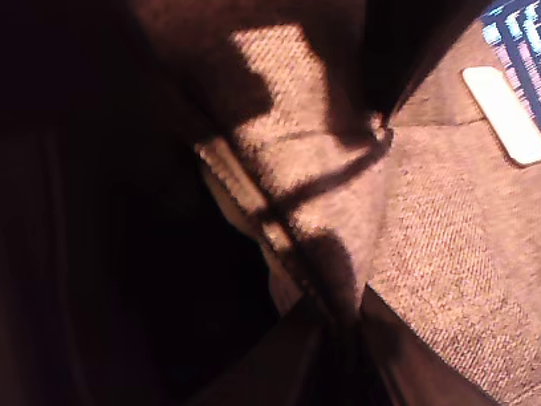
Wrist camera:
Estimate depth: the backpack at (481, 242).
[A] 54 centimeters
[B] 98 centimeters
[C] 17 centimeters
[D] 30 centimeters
[C] 17 centimeters

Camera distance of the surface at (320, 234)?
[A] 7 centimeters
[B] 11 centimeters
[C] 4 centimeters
[B] 11 centimeters

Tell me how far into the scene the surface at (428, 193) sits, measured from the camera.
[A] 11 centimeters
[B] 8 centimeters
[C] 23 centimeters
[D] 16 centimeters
[D] 16 centimeters

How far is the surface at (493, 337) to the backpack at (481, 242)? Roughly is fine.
3 centimeters

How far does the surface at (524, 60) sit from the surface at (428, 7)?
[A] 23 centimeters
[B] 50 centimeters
[B] 50 centimeters

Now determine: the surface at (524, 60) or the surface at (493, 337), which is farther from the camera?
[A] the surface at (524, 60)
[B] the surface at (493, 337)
[A] the surface at (524, 60)

